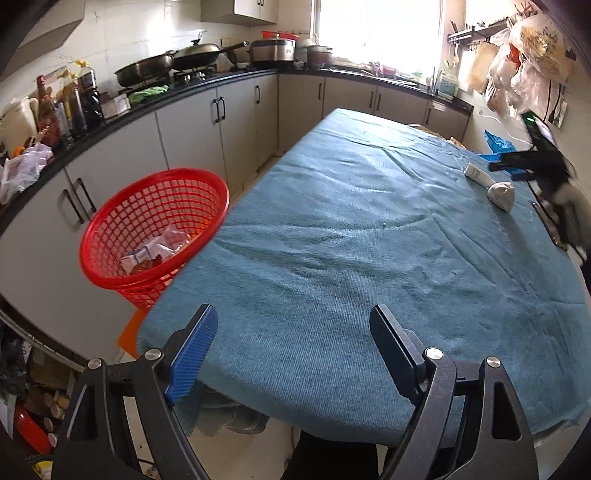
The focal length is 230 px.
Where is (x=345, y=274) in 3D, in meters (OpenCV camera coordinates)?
(0.044, 0.025, 0.189)

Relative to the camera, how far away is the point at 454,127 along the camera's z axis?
116.7 cm

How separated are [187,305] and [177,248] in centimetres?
17.4

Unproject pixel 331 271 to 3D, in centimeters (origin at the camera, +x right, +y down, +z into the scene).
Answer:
(3.2, 2.2, 19.0)

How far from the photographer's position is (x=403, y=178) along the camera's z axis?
31.7 centimetres

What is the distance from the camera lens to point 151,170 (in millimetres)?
707

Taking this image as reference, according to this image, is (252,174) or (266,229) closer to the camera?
(266,229)

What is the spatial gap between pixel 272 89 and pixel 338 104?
0.496 metres

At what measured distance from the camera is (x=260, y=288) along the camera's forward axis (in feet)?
0.576

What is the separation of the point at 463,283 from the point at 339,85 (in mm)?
1627

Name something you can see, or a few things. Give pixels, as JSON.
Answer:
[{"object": "wad", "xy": [501, 194]}, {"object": "red mesh basket", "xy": [156, 237]}]

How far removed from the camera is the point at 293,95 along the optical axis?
4.765 feet

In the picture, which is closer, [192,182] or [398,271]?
[398,271]

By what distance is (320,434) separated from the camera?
4.50 inches

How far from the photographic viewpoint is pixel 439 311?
16.4 centimetres

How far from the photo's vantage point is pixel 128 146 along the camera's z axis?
55.8 centimetres

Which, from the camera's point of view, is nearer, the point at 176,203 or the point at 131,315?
the point at 176,203

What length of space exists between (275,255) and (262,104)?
149.7 cm
